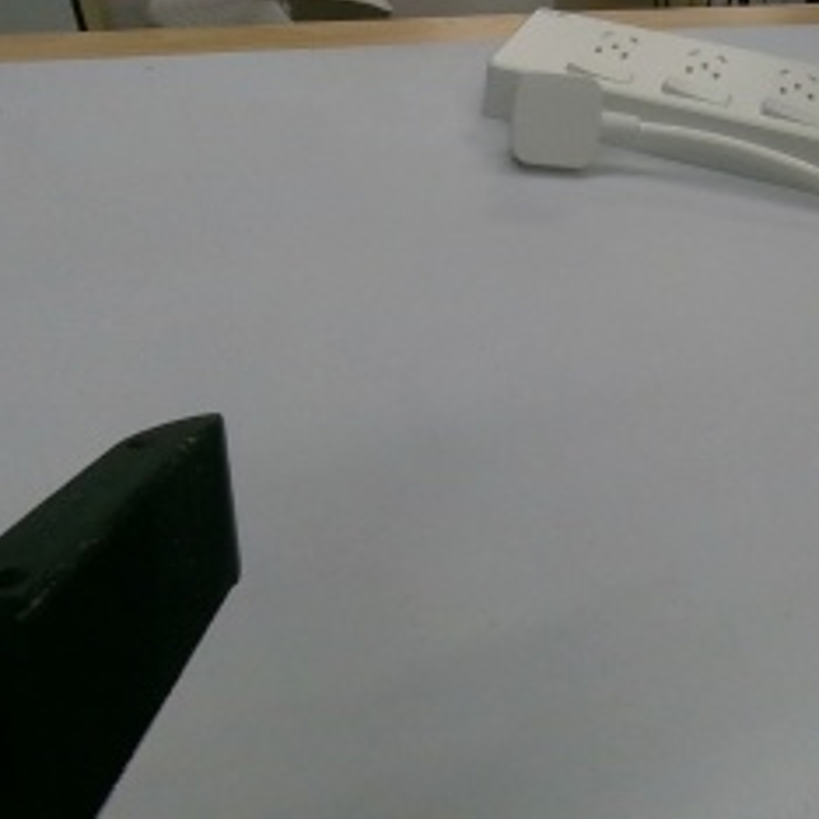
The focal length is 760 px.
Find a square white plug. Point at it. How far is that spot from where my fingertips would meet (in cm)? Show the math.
Where the fingertips would meet: at (555, 449), depth ≈ 11.4 cm
Square white plug: at (554, 124), depth ≈ 31.2 cm
Ahead = object depth - fingertip depth = 31.2 - 11.4 = 19.8 cm
Right of the fingertips ≈ 1.7 cm
Down from the fingertips ≈ -12.1 cm
Straight-line distance = √(ahead² + right² + down²) = √(19.8² + 1.7² + (-12.1)²) = 23.3 cm
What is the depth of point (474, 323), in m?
0.249
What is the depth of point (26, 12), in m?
1.198
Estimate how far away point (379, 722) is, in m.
0.155
